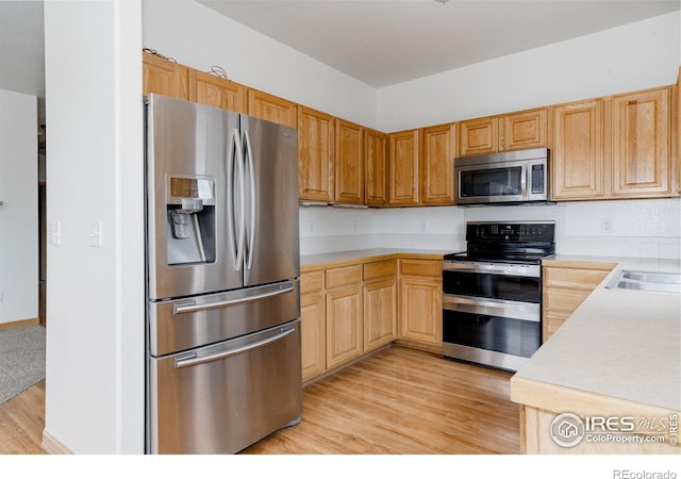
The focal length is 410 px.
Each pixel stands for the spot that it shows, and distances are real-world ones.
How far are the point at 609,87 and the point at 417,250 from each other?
2.06 metres

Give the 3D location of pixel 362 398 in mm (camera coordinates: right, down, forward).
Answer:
(144, 1052, 2730)

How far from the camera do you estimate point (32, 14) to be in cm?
299

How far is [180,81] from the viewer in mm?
2318

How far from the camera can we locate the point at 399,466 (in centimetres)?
78

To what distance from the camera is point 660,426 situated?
59 cm

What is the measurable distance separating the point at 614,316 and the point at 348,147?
2.78m

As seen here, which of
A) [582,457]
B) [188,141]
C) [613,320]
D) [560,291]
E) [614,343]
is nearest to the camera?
[582,457]

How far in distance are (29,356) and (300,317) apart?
2.80 meters

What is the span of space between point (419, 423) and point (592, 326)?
1606 millimetres

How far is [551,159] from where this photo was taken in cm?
322

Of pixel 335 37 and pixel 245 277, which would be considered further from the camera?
pixel 335 37

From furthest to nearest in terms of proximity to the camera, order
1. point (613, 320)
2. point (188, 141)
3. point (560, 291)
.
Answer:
1. point (560, 291)
2. point (188, 141)
3. point (613, 320)

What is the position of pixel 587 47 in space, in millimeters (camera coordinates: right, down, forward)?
(2012, -1562, 3357)

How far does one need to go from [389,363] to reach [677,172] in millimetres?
2430

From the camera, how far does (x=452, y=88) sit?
4.07 metres

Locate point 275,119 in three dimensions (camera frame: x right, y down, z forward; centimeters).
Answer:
(-46, -85, 292)

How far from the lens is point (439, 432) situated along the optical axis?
227cm

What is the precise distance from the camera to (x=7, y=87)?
4.47 m

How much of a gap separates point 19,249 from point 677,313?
232 inches

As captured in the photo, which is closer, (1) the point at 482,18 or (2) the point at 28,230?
(1) the point at 482,18

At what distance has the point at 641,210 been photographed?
123 inches

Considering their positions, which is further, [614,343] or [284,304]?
[284,304]
